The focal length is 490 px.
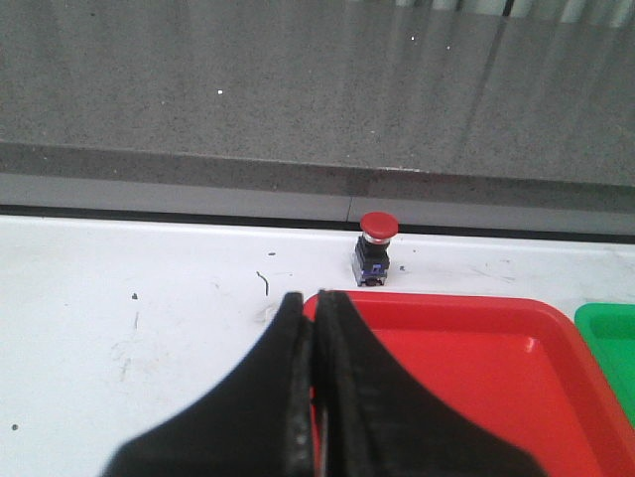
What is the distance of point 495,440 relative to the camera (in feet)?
0.204

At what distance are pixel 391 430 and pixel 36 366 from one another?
1.396ft

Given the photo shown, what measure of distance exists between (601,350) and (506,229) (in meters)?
0.200

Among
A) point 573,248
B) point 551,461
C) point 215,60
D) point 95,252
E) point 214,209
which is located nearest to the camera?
point 551,461

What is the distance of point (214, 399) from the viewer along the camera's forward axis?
0.236 feet

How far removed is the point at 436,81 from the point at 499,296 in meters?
0.347

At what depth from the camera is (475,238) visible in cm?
60.0

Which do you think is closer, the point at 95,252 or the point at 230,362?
the point at 230,362

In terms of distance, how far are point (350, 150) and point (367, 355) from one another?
465mm

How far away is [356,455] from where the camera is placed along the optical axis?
0.066m

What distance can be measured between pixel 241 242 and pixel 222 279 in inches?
2.34

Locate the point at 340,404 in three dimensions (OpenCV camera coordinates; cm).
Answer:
(0.4, 3.0, 7.8)

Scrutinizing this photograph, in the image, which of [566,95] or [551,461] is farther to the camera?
[566,95]

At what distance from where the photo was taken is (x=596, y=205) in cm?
57.3

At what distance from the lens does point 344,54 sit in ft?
2.524

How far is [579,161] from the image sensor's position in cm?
58.2

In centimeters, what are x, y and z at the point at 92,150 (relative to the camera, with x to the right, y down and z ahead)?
(-22.6, -6.6, 49.2)

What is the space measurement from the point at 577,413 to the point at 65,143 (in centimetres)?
53.3

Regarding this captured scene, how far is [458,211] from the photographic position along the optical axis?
580mm

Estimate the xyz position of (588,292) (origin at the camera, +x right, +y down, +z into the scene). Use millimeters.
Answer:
(301, 84, 545)

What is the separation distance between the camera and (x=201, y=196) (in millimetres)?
543

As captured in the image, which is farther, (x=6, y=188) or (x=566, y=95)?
(x=566, y=95)

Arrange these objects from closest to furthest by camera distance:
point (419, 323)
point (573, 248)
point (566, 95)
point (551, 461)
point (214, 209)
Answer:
1. point (551, 461)
2. point (419, 323)
3. point (214, 209)
4. point (573, 248)
5. point (566, 95)
